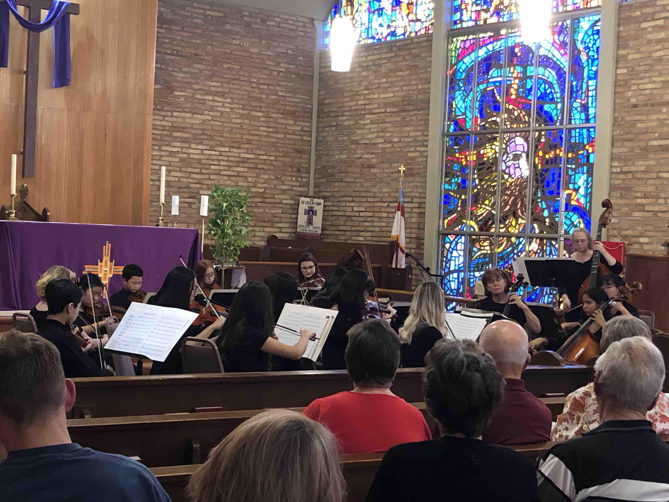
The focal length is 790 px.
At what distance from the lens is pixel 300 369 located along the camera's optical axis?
4695 mm

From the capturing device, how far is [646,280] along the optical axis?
8.09 m

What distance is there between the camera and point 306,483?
118 cm

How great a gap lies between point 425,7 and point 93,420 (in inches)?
388

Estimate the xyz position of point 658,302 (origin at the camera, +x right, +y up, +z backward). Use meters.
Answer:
(3.26, -0.52, -7.92)

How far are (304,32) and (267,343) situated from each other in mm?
9250

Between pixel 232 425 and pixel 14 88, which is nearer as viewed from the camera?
pixel 232 425

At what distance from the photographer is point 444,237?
11312 mm

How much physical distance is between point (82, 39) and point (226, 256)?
2.90 metres

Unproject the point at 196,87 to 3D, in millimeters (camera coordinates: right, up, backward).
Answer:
(-2029, 2391, -11547)

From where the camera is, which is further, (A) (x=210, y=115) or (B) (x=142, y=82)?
(A) (x=210, y=115)

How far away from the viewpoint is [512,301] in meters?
6.05

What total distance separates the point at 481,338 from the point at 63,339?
1951 millimetres

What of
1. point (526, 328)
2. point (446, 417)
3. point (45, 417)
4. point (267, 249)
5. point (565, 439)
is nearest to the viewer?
point (45, 417)

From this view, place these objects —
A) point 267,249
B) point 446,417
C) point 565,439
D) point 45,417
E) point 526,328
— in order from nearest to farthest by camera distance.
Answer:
point 45,417, point 446,417, point 565,439, point 526,328, point 267,249

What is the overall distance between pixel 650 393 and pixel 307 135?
1063 cm

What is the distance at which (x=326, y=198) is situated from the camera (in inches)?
490

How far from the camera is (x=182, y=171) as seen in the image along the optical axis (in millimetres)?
11516

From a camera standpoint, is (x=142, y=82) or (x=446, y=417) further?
(x=142, y=82)

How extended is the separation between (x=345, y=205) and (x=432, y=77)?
7.76ft

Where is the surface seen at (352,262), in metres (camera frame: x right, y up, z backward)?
(0.22, -0.15, -10.05)

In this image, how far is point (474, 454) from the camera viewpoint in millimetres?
1913

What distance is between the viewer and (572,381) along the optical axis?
4535mm
